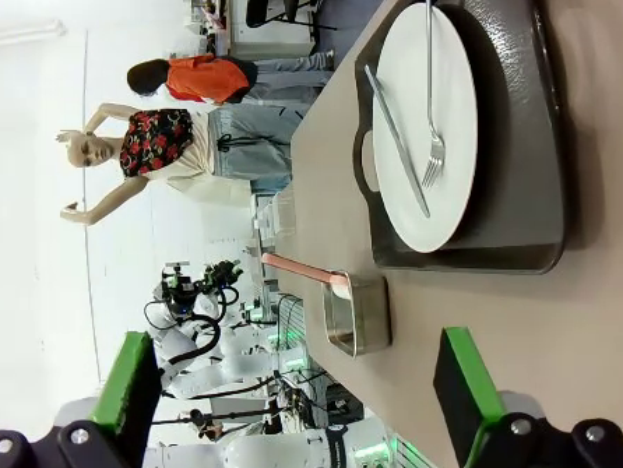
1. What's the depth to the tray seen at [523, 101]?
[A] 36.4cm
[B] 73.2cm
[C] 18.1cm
A
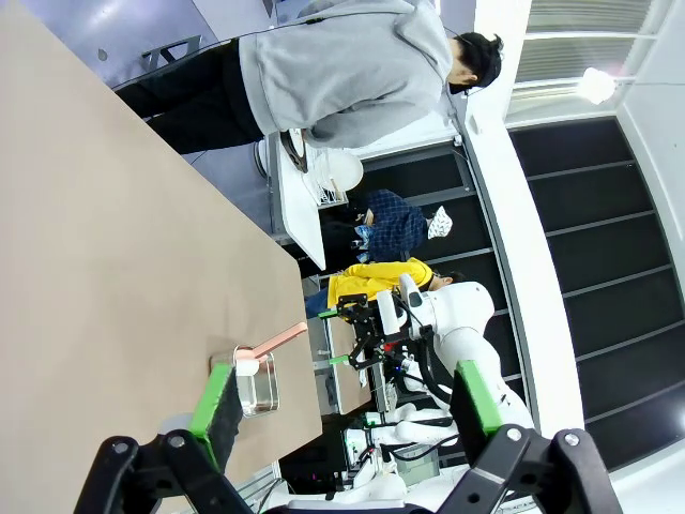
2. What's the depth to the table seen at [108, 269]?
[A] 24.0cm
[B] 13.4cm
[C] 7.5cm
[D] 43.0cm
D
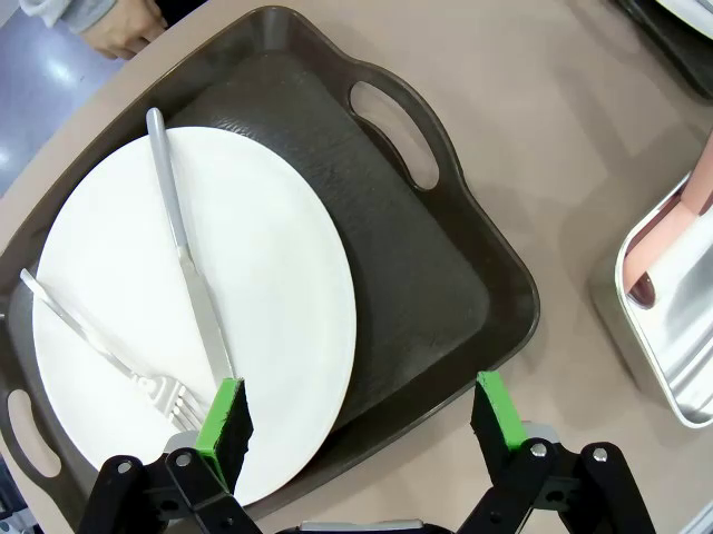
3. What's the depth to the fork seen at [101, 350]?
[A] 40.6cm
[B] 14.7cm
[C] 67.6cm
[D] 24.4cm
D
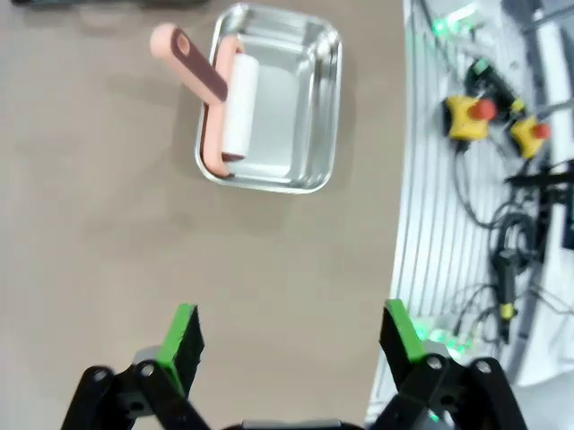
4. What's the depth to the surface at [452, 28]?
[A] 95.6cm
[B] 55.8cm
B
